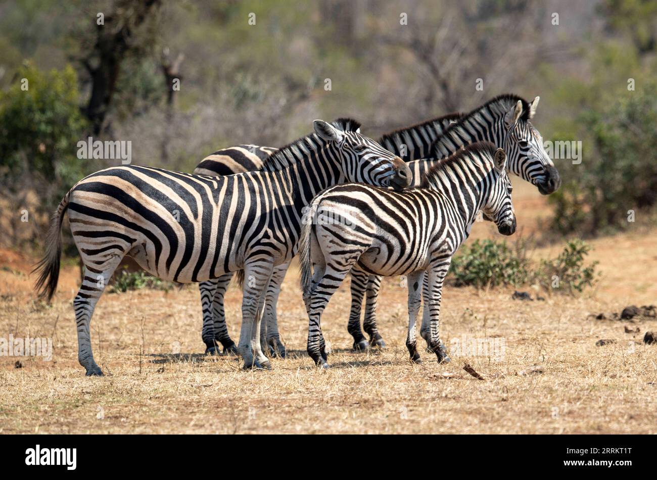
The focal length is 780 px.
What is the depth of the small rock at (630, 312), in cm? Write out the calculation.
Edge pixels: (619, 317), (640, 309)
True size ≈ 30.7 cm
Size in the image = √((640 - 619)² + (317 - 309)²) = 22 px
Depth = focal length · true size / size in the image = 780 · 30.7 / 22 = 1088.5 cm
